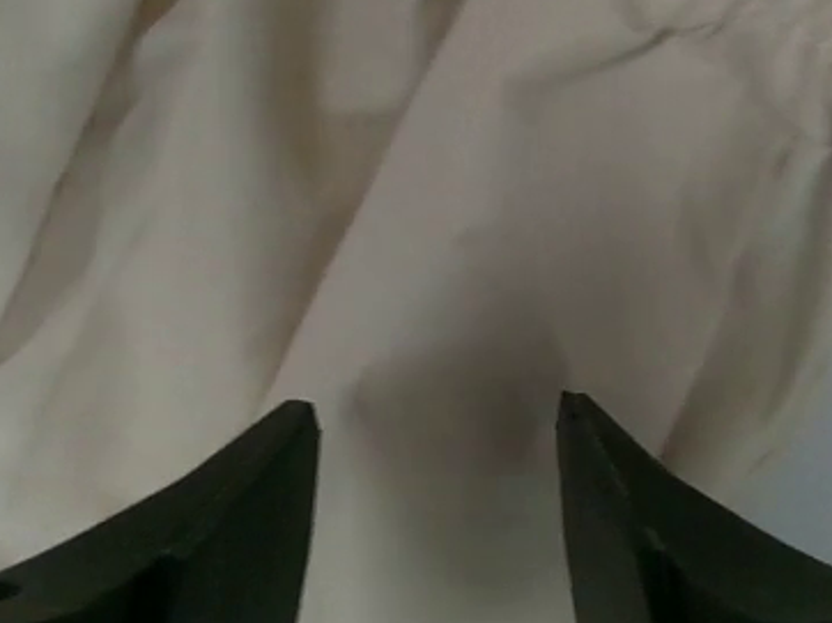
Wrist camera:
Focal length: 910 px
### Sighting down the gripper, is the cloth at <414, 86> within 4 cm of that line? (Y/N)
Y

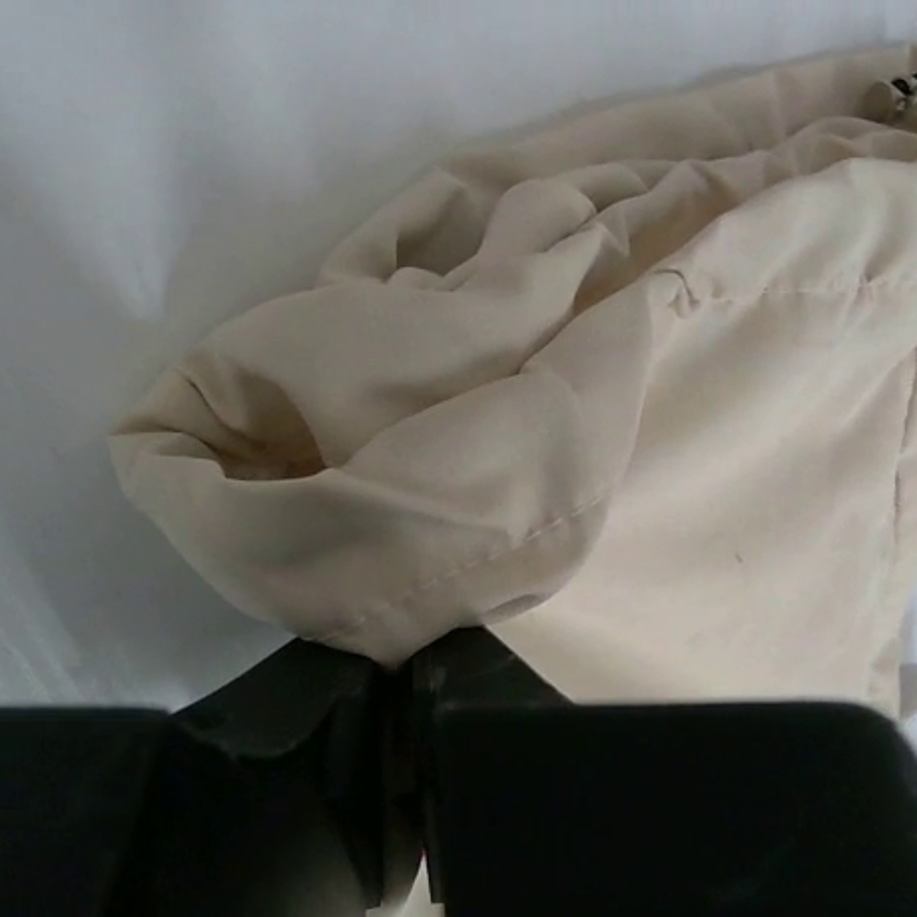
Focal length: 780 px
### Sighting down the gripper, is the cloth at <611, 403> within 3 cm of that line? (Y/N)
N

